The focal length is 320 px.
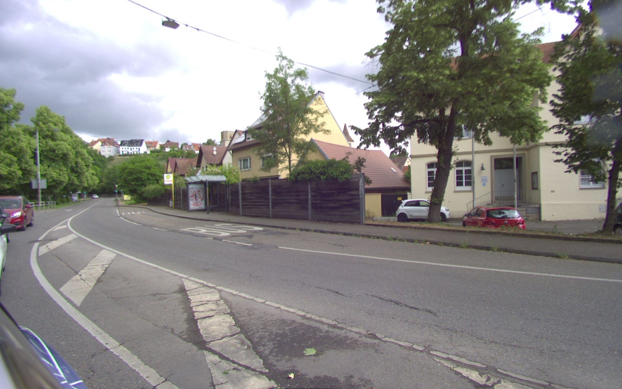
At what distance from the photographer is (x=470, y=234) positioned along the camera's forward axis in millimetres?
9966

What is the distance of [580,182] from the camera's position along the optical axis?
18.9 meters

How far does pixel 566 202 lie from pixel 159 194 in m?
39.2

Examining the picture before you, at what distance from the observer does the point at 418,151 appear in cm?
2464

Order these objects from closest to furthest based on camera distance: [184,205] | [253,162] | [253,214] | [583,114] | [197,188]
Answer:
[583,114] < [253,214] < [197,188] < [184,205] < [253,162]

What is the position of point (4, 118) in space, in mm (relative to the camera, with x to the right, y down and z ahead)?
(-31910, -7663, 34135)

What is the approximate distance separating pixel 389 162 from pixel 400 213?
657 inches

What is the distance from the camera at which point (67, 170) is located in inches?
2084

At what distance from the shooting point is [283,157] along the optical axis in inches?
723

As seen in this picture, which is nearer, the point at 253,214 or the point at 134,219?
the point at 253,214

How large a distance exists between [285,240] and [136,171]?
43.4 meters

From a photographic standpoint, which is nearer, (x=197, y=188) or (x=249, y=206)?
(x=249, y=206)

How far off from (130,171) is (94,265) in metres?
45.7

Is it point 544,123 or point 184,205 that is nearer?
point 544,123

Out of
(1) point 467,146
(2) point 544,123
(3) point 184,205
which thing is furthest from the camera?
(3) point 184,205

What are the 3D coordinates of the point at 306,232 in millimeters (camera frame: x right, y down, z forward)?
(32, 1469, 12629)

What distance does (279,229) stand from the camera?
45.4ft

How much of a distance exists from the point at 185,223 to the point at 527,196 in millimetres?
22200

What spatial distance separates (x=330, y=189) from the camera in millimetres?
14447

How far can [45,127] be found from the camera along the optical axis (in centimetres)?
4964

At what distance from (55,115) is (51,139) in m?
11.3

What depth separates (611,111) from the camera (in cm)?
940

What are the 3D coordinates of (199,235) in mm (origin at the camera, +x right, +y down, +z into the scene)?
(-4369, 1668, 13166)
